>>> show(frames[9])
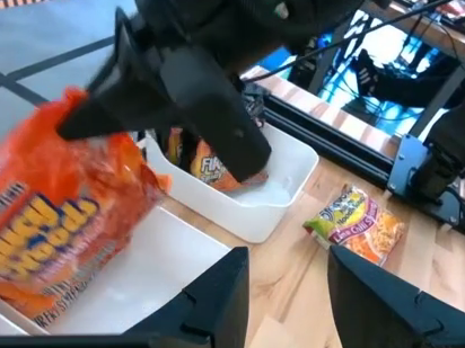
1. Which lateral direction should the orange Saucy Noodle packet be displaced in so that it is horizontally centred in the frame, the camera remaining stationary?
right
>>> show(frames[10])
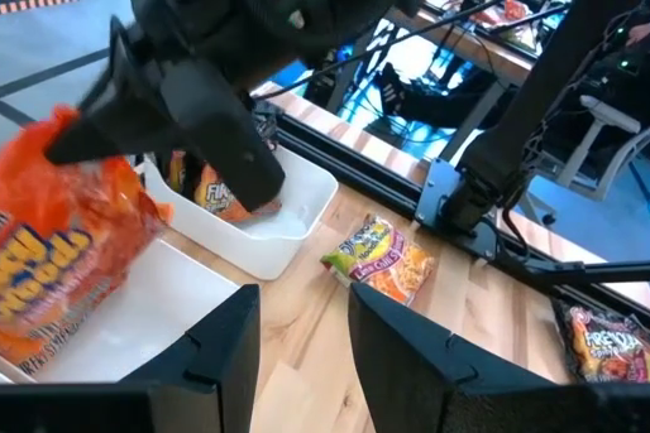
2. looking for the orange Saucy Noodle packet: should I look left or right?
left
